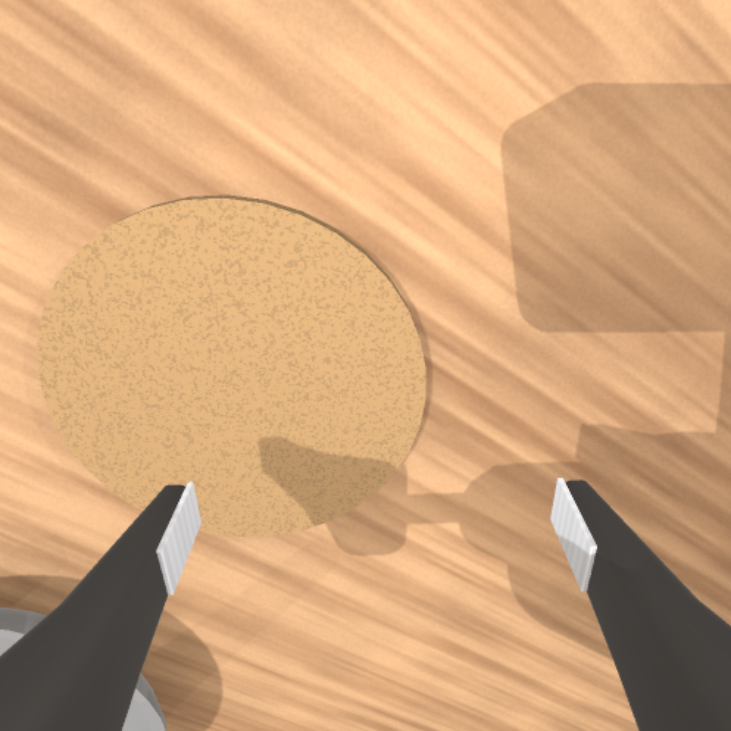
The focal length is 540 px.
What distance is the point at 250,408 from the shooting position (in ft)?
0.42

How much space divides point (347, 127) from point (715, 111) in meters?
0.07

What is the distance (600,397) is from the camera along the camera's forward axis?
13.5cm

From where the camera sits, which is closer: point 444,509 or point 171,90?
point 171,90

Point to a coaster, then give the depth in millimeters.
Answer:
(233, 364), 123 millimeters

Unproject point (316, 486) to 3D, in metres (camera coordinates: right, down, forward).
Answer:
(-0.013, 0.031, 0.140)

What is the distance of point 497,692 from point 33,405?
6.84 inches

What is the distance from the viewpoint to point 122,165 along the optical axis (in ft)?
0.35

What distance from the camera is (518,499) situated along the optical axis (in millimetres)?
149

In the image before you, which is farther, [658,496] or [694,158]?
[658,496]

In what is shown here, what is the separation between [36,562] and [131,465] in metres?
0.05

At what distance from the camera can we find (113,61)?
0.10m

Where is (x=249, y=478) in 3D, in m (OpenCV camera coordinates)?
(-0.030, 0.029, 0.138)

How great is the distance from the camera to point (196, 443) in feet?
0.43

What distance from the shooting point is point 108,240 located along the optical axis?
0.11 metres

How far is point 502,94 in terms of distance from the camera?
0.10m

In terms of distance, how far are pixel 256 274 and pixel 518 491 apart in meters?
0.09
